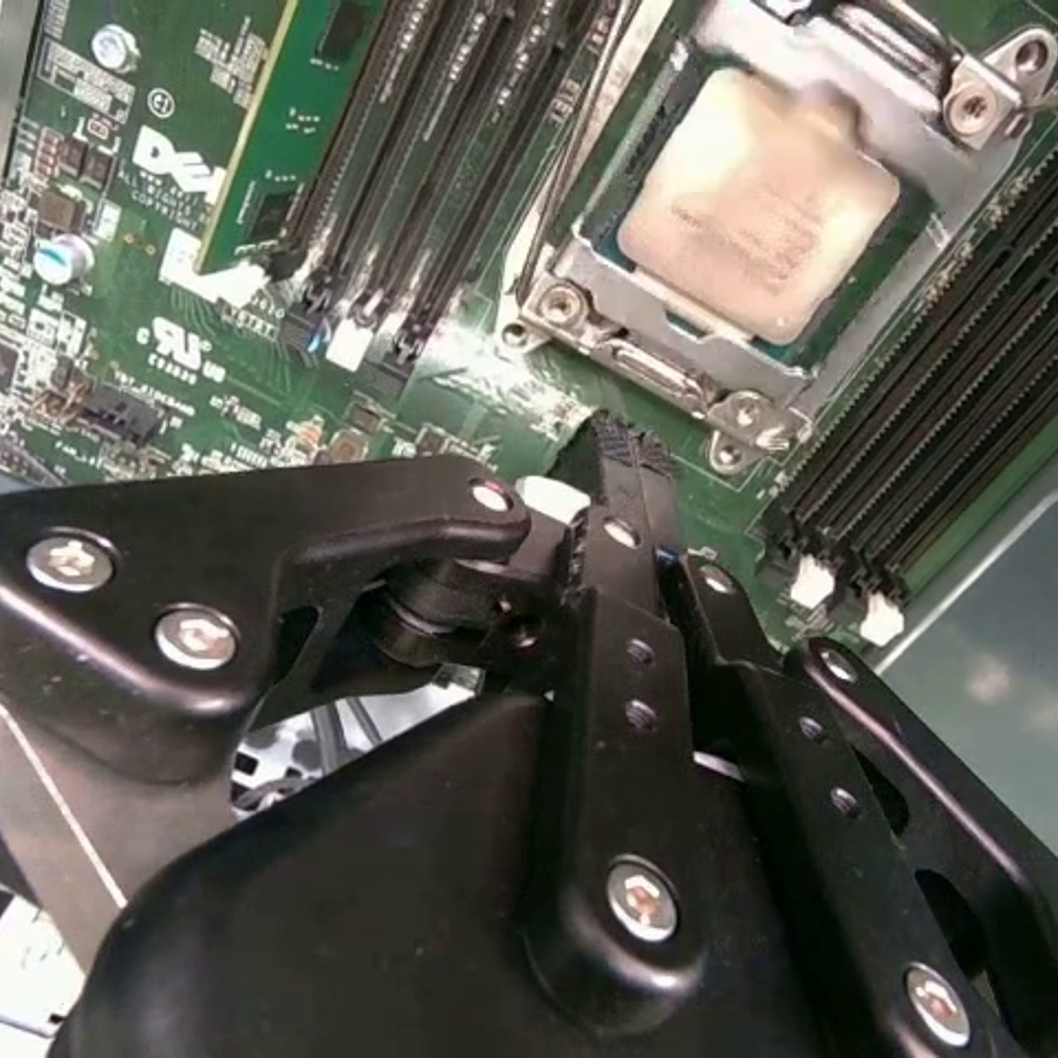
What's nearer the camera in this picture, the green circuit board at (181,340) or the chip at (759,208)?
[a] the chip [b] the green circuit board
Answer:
[a] the chip
